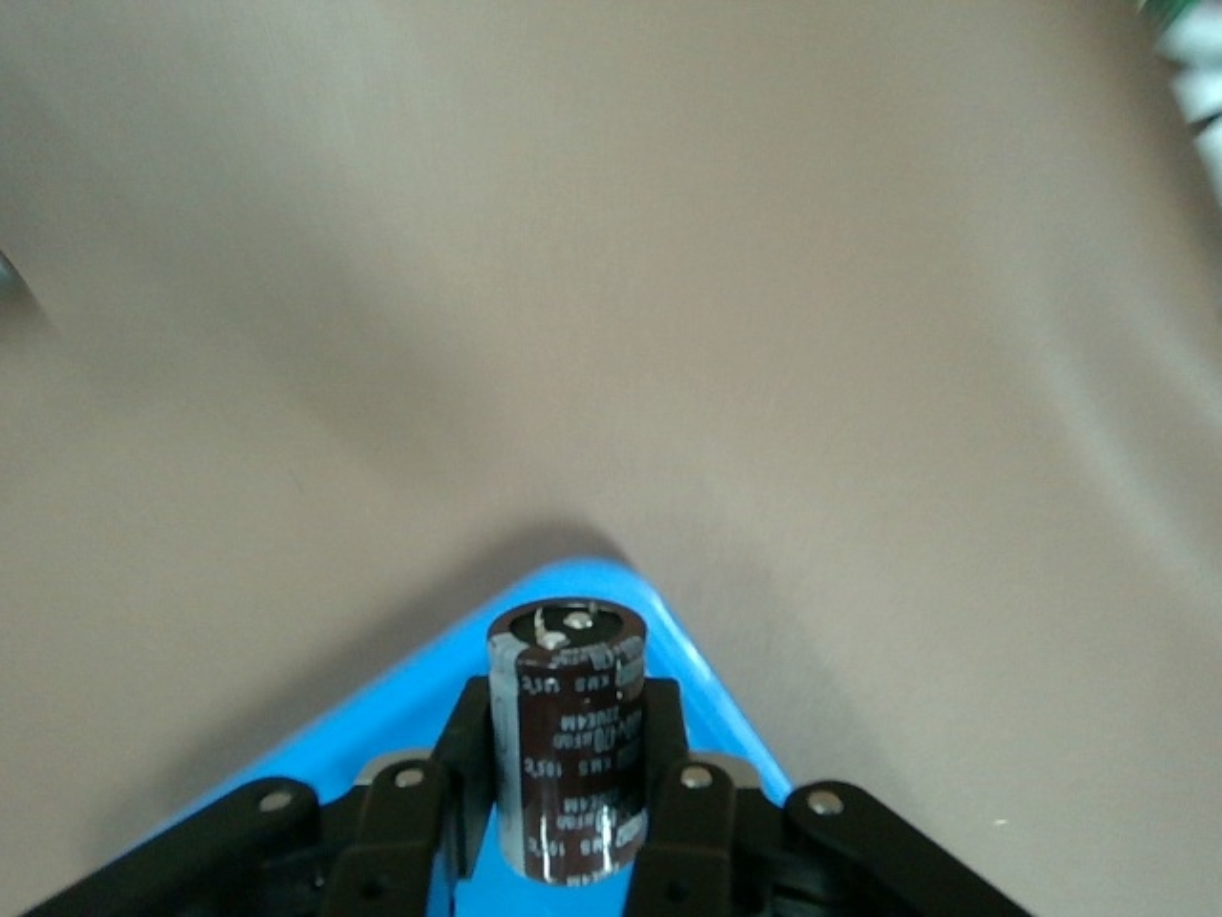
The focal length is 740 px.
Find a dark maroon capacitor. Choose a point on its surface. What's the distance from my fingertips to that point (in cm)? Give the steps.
Where the fingertips would meet: at (570, 746), depth ≈ 16.4 cm
Dark maroon capacitor: at (566, 677), depth ≈ 12.7 cm
Forward = object depth − fingertip depth = 12.7 − 16.4 = -3.7 cm
Right of the fingertips ≈ 0.2 cm
Down from the fingertips ≈ -2.6 cm
Total distance = √(forward² + right² + down²) = √((-3.7)² + 0.2² + (-2.6)²) = 4.5 cm
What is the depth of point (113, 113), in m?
0.27
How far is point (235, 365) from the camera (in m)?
0.28
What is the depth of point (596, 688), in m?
0.13
